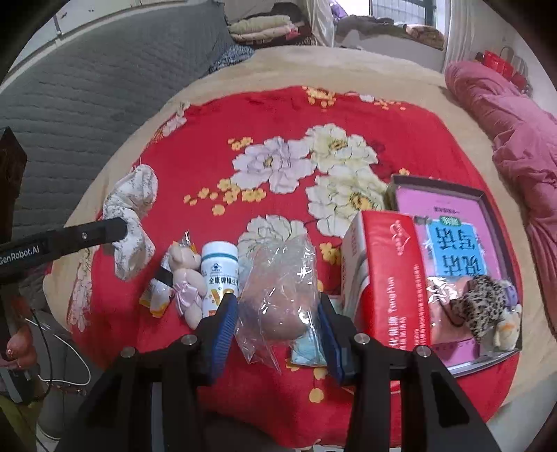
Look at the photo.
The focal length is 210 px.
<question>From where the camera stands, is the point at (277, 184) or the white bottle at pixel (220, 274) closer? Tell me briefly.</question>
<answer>It looks like the white bottle at pixel (220, 274) is nearer.</answer>
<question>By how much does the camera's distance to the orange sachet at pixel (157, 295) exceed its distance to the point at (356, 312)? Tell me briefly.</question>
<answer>Looks like 2.9 in.</answer>
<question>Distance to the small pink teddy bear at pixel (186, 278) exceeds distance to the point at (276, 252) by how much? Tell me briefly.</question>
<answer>Just about 3.9 in.</answer>
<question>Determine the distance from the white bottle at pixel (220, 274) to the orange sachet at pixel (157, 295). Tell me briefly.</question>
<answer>Around 4.0 in.</answer>
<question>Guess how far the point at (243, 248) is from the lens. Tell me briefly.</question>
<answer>I'd say 11.7 in.</answer>
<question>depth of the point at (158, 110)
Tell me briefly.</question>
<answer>Depth: 28.0 in.</answer>
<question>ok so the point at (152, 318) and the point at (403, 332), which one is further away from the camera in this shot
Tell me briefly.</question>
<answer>It's the point at (152, 318).</answer>
